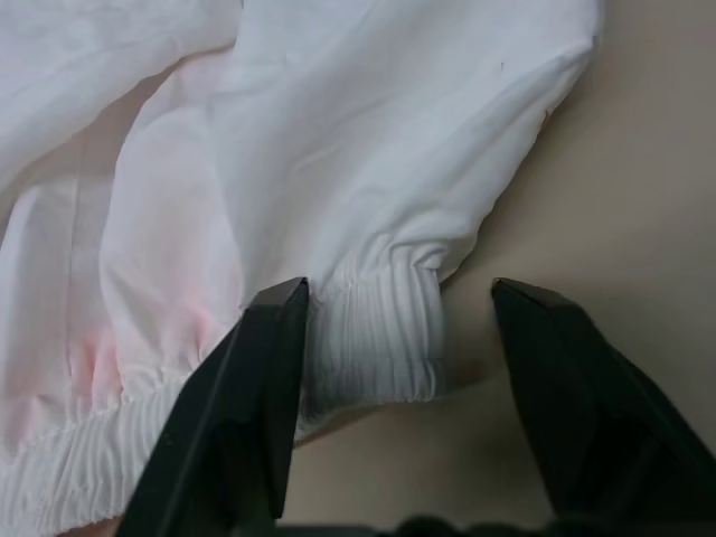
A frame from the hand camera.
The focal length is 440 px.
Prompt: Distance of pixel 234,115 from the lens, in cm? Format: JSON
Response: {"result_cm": 10.9}

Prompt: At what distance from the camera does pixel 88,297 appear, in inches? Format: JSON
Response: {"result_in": 5.0}

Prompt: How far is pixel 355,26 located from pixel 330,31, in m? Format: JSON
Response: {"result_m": 0.008}

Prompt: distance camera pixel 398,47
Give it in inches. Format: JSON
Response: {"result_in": 4.3}

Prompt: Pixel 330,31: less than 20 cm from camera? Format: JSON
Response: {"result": true}

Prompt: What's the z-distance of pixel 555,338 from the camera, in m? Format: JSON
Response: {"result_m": 0.073}

